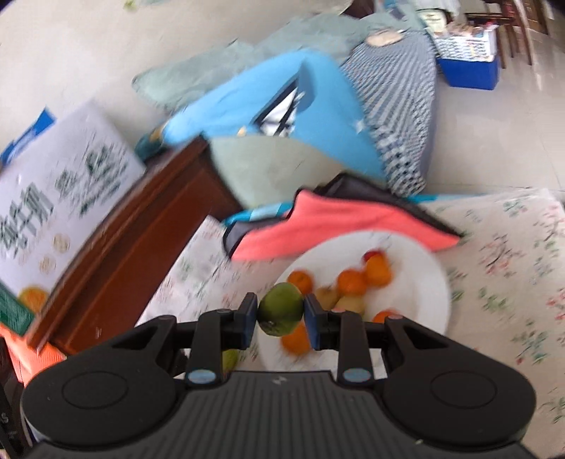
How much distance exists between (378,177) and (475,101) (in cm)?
128.4

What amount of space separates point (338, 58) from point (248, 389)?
1.339 metres

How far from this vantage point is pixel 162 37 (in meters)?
0.711

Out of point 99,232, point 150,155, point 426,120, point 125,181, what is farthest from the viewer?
point 426,120

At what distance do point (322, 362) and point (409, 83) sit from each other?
805mm

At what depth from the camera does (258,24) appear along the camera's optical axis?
1032 mm

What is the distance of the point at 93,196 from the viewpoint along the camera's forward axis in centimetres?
37.2

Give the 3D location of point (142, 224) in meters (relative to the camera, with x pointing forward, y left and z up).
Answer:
(0.405, 0.232, 0.023)

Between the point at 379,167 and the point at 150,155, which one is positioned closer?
the point at 379,167

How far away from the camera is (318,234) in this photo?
0.352 metres

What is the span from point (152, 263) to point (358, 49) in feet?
4.790

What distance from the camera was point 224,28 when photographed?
90.1 cm

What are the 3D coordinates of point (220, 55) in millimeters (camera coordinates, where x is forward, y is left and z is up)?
(838, 228, 718)

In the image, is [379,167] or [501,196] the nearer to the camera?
[501,196]

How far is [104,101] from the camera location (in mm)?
612

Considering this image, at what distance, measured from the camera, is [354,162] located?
1.184 ft

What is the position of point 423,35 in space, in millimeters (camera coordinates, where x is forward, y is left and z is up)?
(1050, -876, 1220)

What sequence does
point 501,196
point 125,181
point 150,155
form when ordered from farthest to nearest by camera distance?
point 150,155 → point 125,181 → point 501,196

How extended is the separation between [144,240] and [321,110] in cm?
34.9

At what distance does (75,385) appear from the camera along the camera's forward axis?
0.041 meters

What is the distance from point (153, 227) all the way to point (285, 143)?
0.871 ft

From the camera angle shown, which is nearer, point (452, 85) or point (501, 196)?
point (501, 196)

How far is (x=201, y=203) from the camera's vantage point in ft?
1.644
